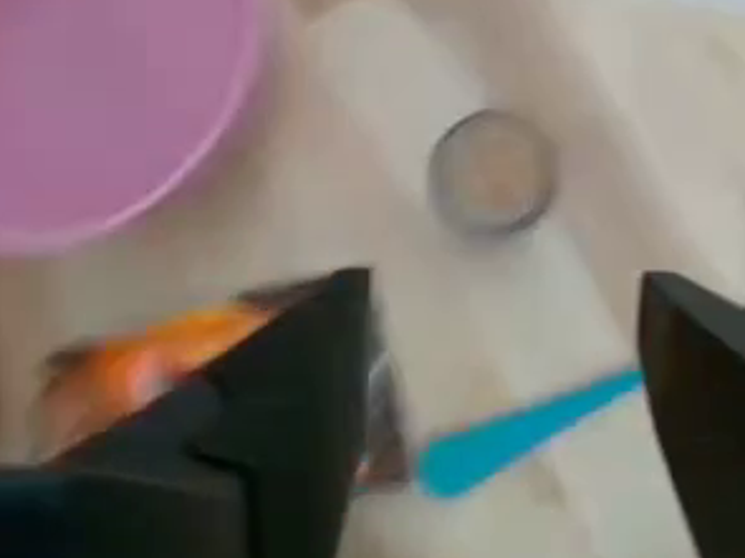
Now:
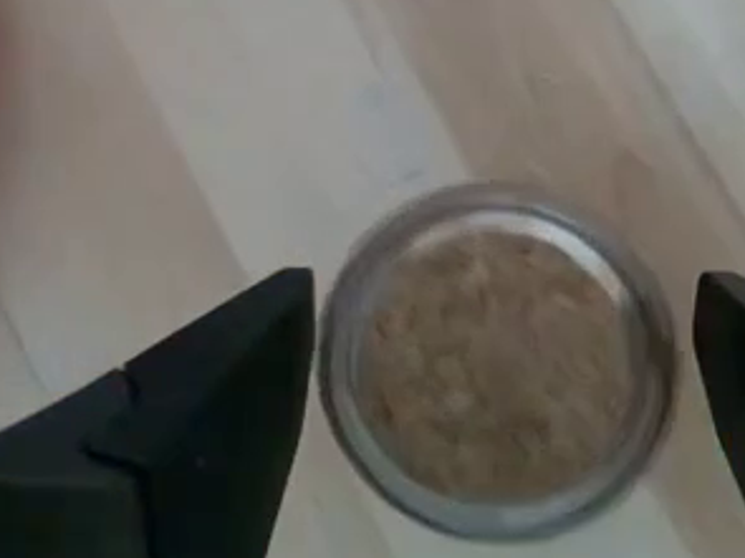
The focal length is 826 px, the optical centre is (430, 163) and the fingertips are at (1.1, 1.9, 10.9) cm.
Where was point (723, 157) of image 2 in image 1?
[608, 122]
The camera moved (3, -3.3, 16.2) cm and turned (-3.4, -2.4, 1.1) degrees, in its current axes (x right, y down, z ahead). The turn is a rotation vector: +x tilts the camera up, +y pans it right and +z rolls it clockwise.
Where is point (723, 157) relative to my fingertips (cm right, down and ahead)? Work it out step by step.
Match in image 1: (608, 122)
Lens distortion: small
With the camera's turn undone = (608, 122) rotated by (3.4, 2.4, -1.1) degrees = (644, 68)
Parallax in y = 68 - 157 = -89 px
Pixels from centre = 68 - 163 = -95 px
Depth = (focal length * move down - pixels from centre * move ahead) / parallax = (826 * (-3.3) - (-95) * 16.2) / (-89) = (-2725.8 - (-1539)) / (-89) = -1186.8 / (-89) = 13.3 cm
Right of the camera = (x - centre x) * depth / focal length = (723 - 430) * 13.3 / 826 = 4.7 cm
Down from the camera = (y - centre y) * depth / focal length = (157 - 163) * 13.3 / 826 = -0.1 cm
From the fingertips = (right, down, depth) - fingertips = (4.7, -0.1, 13.3) - (1.1, 1.9, 10.9) = (3.6, -2.0, 2.4) cm
Is that point where the fingertips would close? no
